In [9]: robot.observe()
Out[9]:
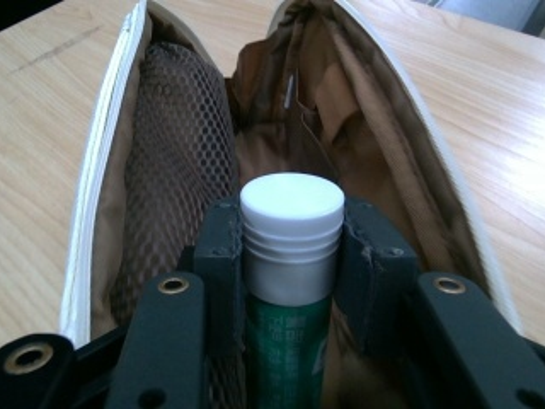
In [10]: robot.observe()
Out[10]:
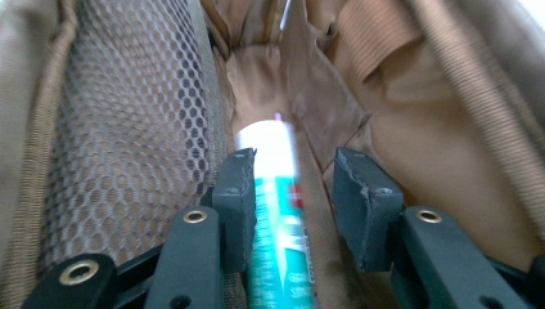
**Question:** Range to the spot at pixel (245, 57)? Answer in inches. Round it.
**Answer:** Maybe 7 inches.

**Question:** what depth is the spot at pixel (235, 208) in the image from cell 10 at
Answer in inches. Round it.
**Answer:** It's 3 inches away.

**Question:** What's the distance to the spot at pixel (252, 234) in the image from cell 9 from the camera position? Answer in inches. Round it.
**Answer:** About 3 inches.

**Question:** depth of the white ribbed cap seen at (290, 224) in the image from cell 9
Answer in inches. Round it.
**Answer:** About 3 inches from the camera.

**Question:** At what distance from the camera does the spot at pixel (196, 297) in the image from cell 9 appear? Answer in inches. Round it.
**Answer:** Looks like 3 inches.

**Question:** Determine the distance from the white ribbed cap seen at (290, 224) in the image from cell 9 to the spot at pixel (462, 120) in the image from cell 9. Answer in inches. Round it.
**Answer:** 9 inches or so.

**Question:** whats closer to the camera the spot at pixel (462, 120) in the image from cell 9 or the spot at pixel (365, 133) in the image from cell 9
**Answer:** The spot at pixel (365, 133) in the image from cell 9 is closer.

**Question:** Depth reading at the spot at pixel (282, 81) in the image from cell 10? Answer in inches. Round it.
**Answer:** It's 6 inches away.

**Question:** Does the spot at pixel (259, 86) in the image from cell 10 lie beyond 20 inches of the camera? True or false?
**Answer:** false

